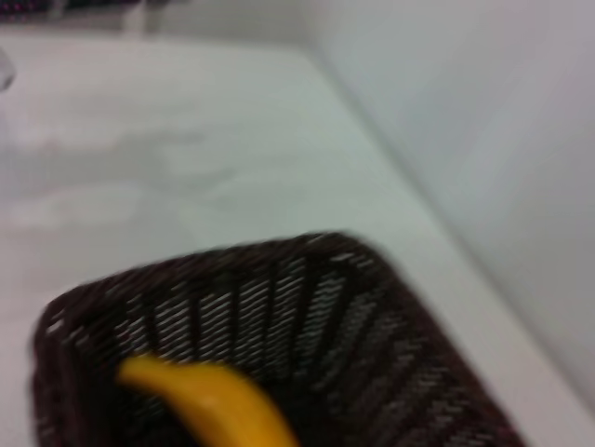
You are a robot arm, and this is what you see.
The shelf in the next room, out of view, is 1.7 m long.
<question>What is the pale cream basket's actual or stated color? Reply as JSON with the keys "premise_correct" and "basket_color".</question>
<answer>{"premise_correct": false, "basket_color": "dark brown"}</answer>
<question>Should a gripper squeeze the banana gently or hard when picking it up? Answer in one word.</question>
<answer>Gently</answer>
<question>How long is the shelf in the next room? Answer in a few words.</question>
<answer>1.7 m</answer>
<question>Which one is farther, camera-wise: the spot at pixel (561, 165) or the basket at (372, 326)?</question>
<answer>spot at pixel (561, 165)</answer>
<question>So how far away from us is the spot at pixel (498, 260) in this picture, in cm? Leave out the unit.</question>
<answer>58.3</answer>
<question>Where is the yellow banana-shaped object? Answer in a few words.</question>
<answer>inside the basket</answer>
